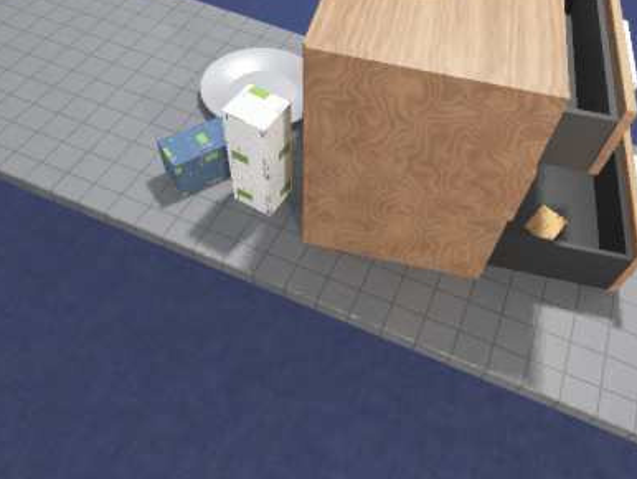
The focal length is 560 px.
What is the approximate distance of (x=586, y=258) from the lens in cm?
76.7

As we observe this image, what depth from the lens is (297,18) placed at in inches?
94.77

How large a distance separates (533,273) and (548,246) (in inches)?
2.83

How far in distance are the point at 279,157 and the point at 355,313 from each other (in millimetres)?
250

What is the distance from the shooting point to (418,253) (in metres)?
0.818

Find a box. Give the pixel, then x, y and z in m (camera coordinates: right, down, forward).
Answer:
(259, 147), at (-0.079, -0.126, 0.768)

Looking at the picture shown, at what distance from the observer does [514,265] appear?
82.0 cm

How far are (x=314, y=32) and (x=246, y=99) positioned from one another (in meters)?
0.207

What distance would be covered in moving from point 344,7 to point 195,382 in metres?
1.150

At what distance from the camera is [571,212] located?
0.893m

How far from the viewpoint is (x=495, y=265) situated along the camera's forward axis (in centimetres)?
83.1

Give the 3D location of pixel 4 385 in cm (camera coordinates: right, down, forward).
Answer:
(-79.0, 36.7, 149.7)

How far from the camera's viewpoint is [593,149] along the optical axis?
0.607 m

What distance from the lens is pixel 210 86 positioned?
1.033 m

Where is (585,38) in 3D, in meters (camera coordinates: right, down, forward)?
(0.360, -0.270, 0.718)
